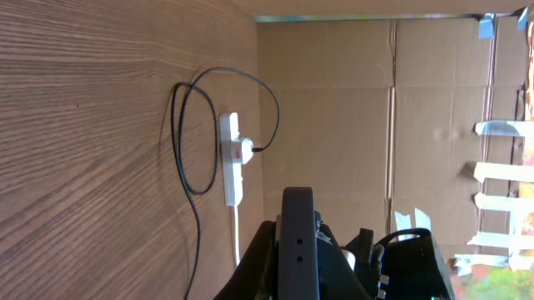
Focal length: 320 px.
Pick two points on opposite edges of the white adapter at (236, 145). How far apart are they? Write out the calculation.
Physical size ~ 20.5 cm
Edges: (233, 112), (241, 199)
Size in pixels = sqrt((241 - 233)**2 + (199 - 112)**2) = 87 px
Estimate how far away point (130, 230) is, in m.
0.36
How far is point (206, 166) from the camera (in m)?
0.59
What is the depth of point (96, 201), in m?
0.31
